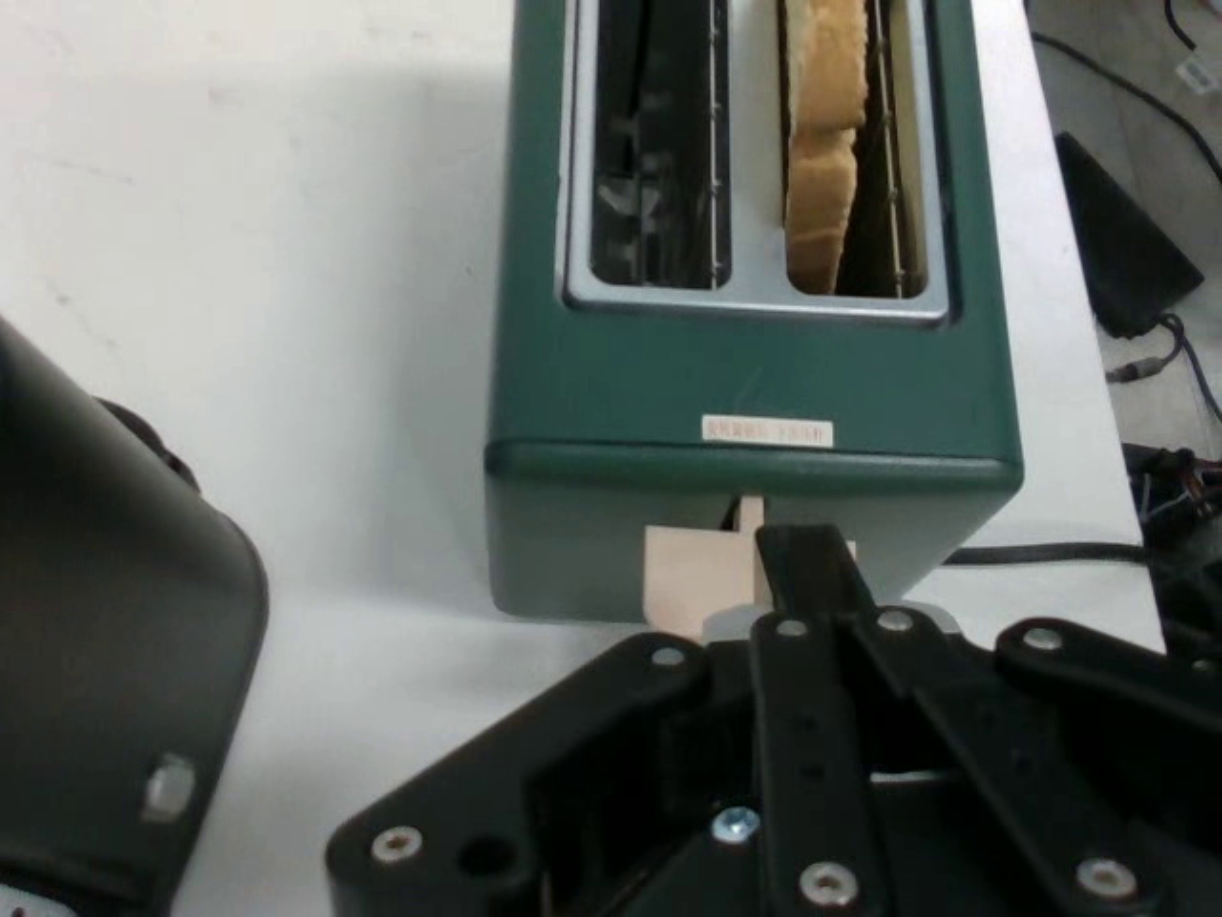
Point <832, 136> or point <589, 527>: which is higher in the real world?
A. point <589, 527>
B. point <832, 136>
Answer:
B
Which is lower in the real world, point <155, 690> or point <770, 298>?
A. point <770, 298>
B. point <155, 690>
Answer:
B
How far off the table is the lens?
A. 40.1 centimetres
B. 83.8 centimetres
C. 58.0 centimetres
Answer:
A
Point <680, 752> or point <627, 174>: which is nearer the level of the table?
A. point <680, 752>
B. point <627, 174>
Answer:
B
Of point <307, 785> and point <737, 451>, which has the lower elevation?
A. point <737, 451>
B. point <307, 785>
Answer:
B
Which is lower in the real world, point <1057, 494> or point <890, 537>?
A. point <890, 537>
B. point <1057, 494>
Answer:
B
